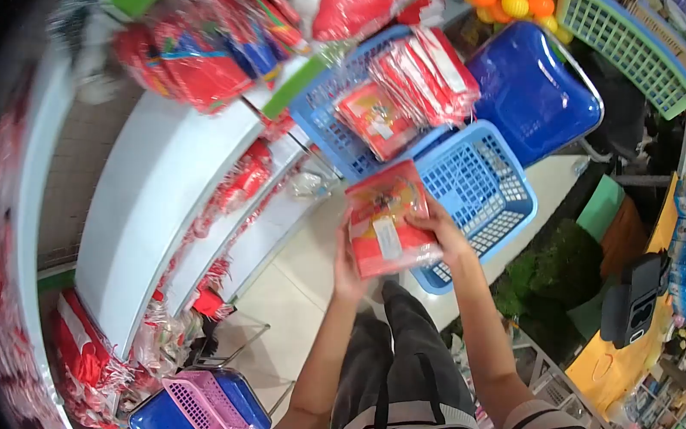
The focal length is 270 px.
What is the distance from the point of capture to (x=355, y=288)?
427 mm

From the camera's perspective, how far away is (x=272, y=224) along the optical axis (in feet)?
3.73

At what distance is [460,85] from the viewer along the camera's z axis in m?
0.53

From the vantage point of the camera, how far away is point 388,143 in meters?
0.70

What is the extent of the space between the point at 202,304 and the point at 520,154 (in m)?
1.55

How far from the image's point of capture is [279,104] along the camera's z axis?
434mm

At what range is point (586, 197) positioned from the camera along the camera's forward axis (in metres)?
0.97

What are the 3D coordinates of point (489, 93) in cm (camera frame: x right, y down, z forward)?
(38.9, -34.1, 58.7)

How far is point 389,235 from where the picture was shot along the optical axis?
402 mm

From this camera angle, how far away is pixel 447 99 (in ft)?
1.81

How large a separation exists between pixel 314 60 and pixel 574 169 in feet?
4.86

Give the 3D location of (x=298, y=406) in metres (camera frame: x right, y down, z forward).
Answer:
(-0.080, 0.303, 0.338)

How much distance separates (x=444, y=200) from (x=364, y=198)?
0.39 m

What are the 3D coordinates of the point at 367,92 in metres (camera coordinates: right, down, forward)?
(0.063, -0.344, 0.685)

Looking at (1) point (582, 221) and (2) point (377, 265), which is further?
(1) point (582, 221)

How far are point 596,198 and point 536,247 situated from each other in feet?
1.55

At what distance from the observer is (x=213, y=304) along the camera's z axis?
1273 mm

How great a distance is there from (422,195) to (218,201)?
0.55m

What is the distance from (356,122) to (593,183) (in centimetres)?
136.4
